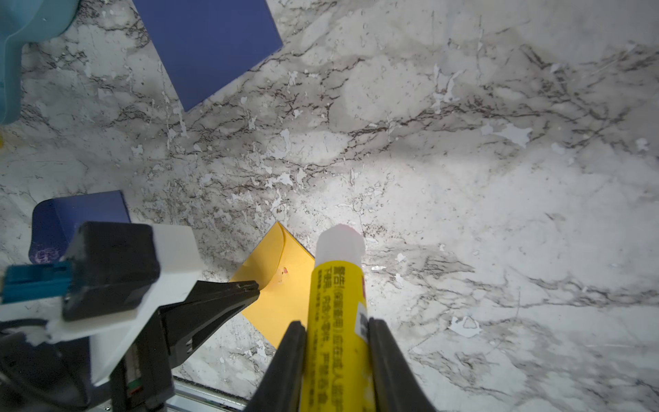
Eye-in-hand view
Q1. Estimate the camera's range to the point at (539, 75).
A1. ~0.156 m

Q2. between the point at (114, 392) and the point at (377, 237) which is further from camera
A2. the point at (377, 237)

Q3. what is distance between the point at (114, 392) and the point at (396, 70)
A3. ~0.264 m

